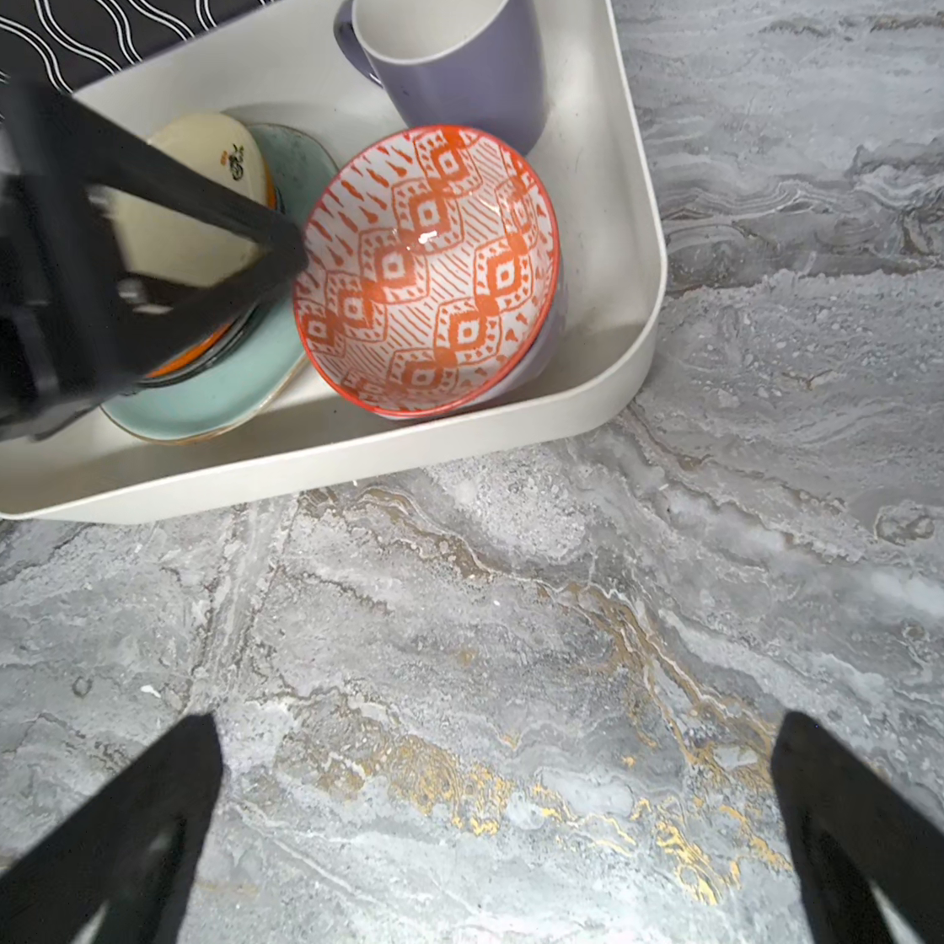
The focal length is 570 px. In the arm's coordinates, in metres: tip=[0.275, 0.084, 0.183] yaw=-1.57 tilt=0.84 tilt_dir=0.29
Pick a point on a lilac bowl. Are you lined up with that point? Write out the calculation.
Lilac bowl: at (536, 365)
Going straight down, the gripper lands at: (609, 672)
Error right in the image ≈ -0.018 m
Error up in the image ≈ 0.121 m
Image right, in the arm's axes = (cos(yaw), sin(yaw)) = (cos(-1.57), sin(-1.57)) = (0.001, -1.000)
Image up, in the arm's axes = (-sin(yaw), cos(yaw)) = (1.000, 0.001)
Move = error right * image right + error up * image up = -0.018 * (0.001, -1.000) + 0.121 * (1.000, 0.001) = (0.121, 0.018) m
Goal = tip + move = (0.275, 0.084) + (0.121, 0.018) = (0.396, 0.102) m
Distance to move = sqrt(0.121^2 + 0.018^2) = 0.122 m
Lined up (within 0.02 m)? 0.122 >= 0.02, so no
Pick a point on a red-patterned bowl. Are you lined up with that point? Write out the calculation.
Red-patterned bowl: at (428, 271)
Going straight down, the gripper lands at: (609, 672)
Error right in the image ≈ -0.082 m
Error up in the image ≈ 0.192 m
Image right, in the arm's axes = (cos(yaw), sin(yaw)) = (cos(-1.57), sin(-1.57)) = (0.001, -1.000)
Image up, in the arm's axes = (-sin(yaw), cos(yaw)) = (1.000, 0.001)
Move = error right * image right + error up * image up = -0.082 * (0.001, -1.000) + 0.192 * (1.000, 0.001) = (0.192, 0.082) m
Goal = tip + move = (0.275, 0.084) + (0.192, 0.082) = (0.467, 0.166) m
Distance to move = sqrt(0.192^2 + 0.082^2) = 0.209 m
Lined up (within 0.02 m)? 0.209 >= 0.02, so no
